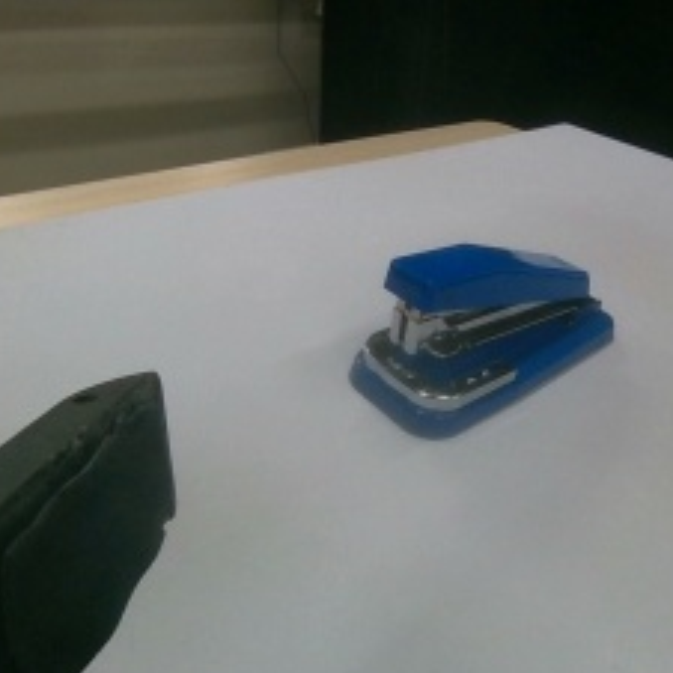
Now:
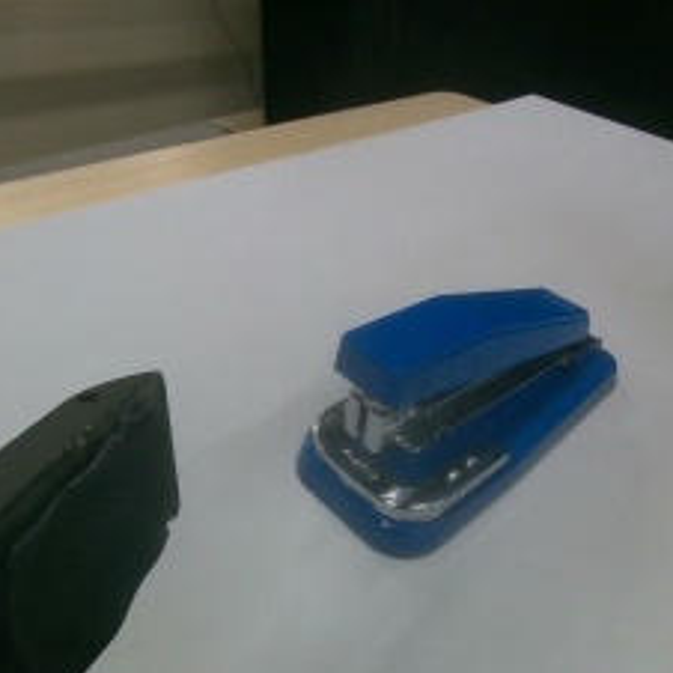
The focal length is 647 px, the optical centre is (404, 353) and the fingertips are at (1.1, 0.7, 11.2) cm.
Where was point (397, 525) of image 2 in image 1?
[426, 412]
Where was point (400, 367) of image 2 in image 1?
[433, 281]
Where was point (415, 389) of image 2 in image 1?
[443, 299]
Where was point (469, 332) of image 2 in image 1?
[489, 265]
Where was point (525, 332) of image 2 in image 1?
[536, 276]
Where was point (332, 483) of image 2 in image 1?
[376, 385]
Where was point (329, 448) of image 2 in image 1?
[376, 356]
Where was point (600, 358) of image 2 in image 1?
[599, 316]
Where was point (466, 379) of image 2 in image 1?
[485, 305]
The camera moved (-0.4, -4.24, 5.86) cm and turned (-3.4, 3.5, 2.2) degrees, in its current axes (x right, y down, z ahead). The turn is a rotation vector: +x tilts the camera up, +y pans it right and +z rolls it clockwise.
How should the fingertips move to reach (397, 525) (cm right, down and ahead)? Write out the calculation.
Match in image 1: (426, 412)
Lens distortion: small
Corrected for the turn = (426, 412) rotated by (3.4, -3.5, -2.2) degrees = (388, 373)
Shift in y = 373 - 525 = -152 px
Pixels from centre = 373 - 353 = 20 px
Depth = (focal length * move down - pixels from centre * move ahead) / shift = (647 * (-4.24) - 20 * 5.86) / (-152) = (-2743.28 - 117.2) / (-152) = -2860.48 / (-152) = 18.8 cm
Right of the camera = (x - centre x) * depth / focal length = (397 - 404) * 18.8 / 647 = -0.2 cm
Down from the camera = (y - centre y) * depth / focal length = (525 - 353) * 18.8 / 647 = 5.0 cm
From the fingertips = (right, down, depth) - fingertips = (-0.2, 5.0, 18.8) - (1.1, 0.7, 11.2) = (-1.3, 4.3, 7.6) cm
Between the fingers? no
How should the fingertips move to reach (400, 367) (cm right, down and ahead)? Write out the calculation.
Match in image 1: (433, 281)
Lens distortion: small
Corrected for the turn = (433, 281) rotated by (3.4, -3.5, -2.2) degrees = (390, 242)
Shift in y = 242 - 367 = -125 px
Pixels from centre = 242 - 353 = -111 px
Depth = (focal length * move down - pixels from centre * move ahead) / shift = (647 * (-4.24) - (-111) * 5.86) / (-125) = (-2743.28 - (-650.46)) / (-125) = -2092.82 / (-125) = 16.7 cm
Right of the camera = (x - centre x) * depth / focal length = (400 - 404) * 16.7 / 647 = -0.1 cm
Down from the camera = (y - centre y) * depth / focal length = (367 - 353) * 16.7 / 647 = 0.4 cm
From the fingertips = (right, down, depth) - fingertips = (-0.1, 0.4, 16.7) - (1.1, 0.7, 11.2) = (-1.2, -0.3, 5.5) cm
Between the fingers? no
